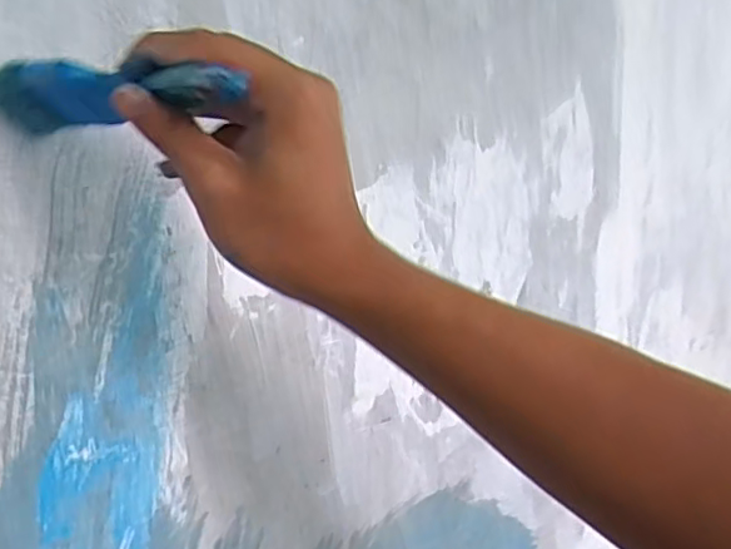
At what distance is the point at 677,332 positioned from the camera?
90.7 centimetres

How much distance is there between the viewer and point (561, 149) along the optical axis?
701mm

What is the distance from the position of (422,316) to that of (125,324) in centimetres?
22.3

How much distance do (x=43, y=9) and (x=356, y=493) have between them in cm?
42.2

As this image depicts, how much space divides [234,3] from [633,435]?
35.7 centimetres

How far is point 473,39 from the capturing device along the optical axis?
0.609 m

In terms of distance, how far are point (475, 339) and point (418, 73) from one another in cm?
33.1

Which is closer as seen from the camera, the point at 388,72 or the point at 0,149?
the point at 0,149

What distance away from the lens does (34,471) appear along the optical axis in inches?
16.59

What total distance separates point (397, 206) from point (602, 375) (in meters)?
0.304

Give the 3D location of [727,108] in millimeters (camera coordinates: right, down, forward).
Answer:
(461, -211, 908)

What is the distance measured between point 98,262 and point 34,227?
0.043m

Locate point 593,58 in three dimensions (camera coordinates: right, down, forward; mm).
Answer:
(226, -214, 705)

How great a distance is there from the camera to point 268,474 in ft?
1.735

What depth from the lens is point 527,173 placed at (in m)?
0.671

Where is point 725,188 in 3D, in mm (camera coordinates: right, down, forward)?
(461, -110, 914)

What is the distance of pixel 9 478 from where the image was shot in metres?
0.413

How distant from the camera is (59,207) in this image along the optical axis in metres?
0.412

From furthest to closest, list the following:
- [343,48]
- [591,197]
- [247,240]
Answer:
[591,197] → [343,48] → [247,240]

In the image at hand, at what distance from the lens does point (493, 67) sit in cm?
63.0

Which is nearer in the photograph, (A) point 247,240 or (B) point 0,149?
(A) point 247,240

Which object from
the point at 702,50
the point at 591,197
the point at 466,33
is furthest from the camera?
the point at 702,50

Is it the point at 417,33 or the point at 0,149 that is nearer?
the point at 0,149
